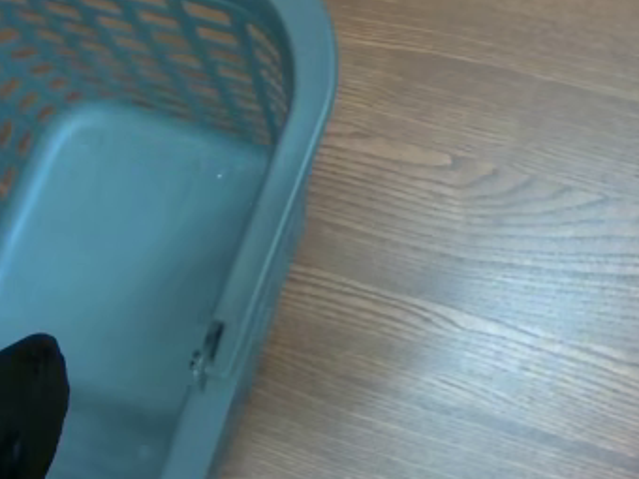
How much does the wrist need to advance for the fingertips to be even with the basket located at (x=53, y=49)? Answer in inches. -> 13.4 inches
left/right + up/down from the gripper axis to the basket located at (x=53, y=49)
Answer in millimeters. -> left 224 millimeters / down 49 millimeters
